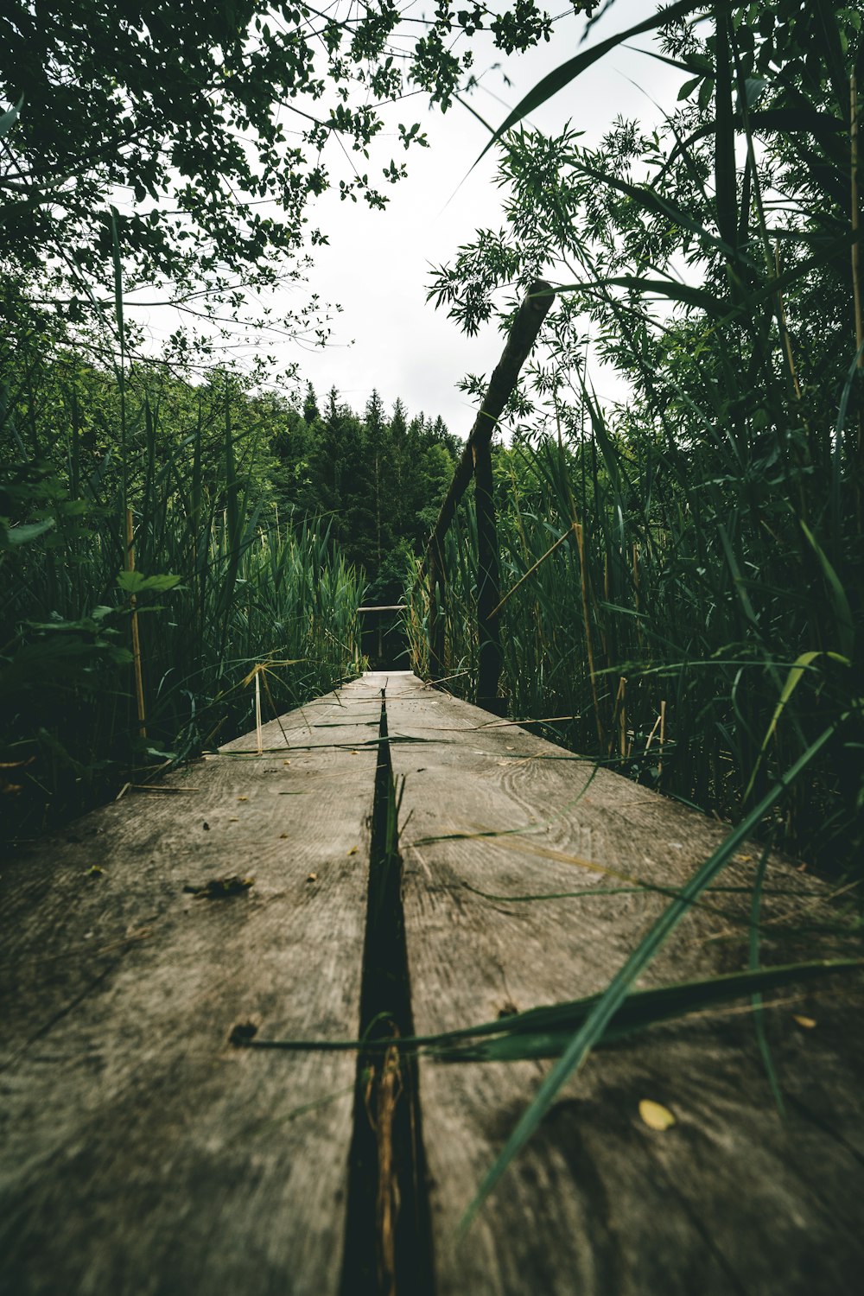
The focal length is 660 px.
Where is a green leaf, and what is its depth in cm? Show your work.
Pixel: (628, 979)
Edge pixels: (461, 1228), (838, 722)
Size in the image = √((838 - 461)² + (1228 - 722)²) = 631 px
Physical size ≈ 28.0 cm
Distance = focal length × physical size / size in the image = 660 × 28.0 / 631 = 29.3 cm
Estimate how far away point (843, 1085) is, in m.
0.315
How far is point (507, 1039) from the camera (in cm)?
32.3
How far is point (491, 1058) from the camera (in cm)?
32.1
